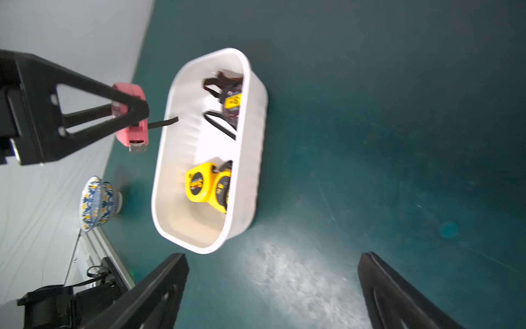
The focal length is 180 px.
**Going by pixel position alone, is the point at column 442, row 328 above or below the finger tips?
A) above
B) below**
B) below

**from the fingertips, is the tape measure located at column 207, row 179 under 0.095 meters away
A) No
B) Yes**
A) No

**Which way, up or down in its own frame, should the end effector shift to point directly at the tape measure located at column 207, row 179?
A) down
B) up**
A) down

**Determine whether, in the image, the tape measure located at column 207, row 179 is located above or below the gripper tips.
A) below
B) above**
B) above

